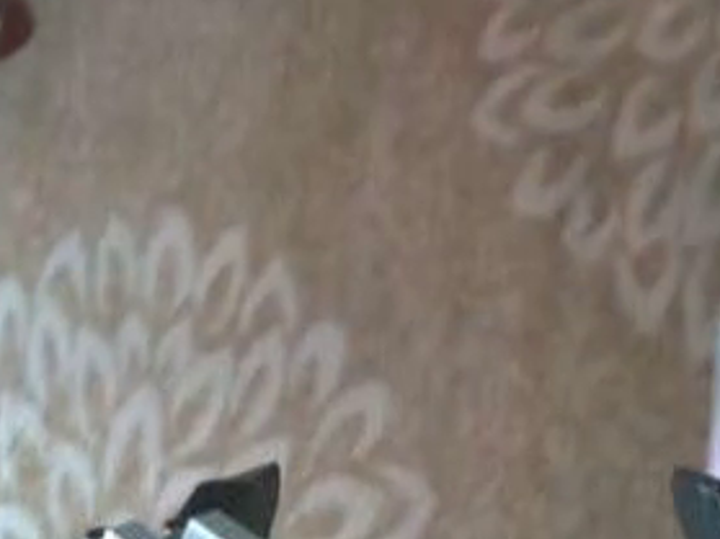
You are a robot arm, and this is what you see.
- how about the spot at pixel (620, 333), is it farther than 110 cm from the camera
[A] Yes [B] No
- B
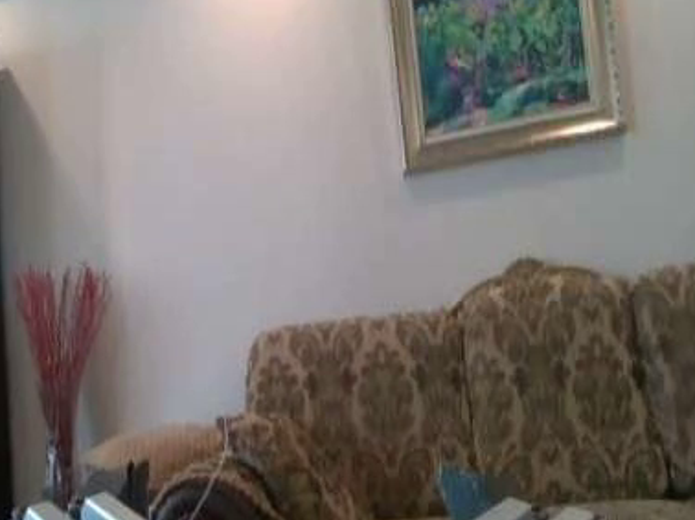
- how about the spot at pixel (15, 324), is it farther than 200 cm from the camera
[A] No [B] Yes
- B
